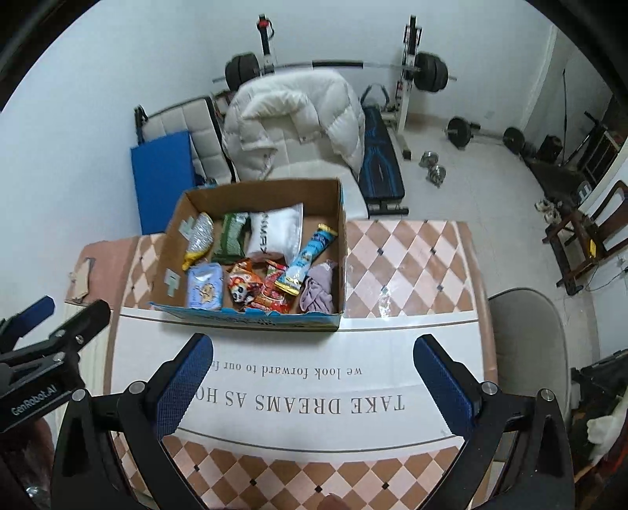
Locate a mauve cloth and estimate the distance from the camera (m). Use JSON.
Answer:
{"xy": [318, 292], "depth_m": 0.394}

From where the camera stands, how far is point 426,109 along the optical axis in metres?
1.706

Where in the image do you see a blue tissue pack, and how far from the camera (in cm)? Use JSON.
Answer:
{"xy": [206, 290], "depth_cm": 43.1}

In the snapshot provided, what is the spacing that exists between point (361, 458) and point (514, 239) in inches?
67.30

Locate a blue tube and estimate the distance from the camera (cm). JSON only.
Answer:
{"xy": [308, 259], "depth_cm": 43.0}

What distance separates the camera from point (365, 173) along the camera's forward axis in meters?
1.391

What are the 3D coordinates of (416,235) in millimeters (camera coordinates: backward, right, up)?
(-494, 224, 64)

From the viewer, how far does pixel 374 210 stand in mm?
1388

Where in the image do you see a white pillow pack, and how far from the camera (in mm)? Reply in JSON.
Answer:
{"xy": [277, 232], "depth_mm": 442}

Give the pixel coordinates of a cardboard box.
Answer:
[340, 220]

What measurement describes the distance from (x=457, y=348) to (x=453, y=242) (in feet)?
0.774

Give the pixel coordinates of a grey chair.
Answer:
(526, 337)

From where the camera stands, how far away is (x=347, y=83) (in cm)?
76.1

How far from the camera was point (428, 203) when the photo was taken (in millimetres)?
1413

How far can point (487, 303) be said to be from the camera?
16.10 inches

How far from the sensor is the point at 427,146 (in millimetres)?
1682

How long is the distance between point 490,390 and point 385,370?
353mm

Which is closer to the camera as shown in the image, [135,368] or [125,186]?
[135,368]

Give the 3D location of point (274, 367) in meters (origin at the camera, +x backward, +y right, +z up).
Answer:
(-0.398, -0.069, -0.182)

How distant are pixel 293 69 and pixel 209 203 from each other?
147.4cm

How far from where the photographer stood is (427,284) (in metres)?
0.445

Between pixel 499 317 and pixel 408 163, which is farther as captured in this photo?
pixel 408 163

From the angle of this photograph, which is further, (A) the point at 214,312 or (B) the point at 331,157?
(B) the point at 331,157
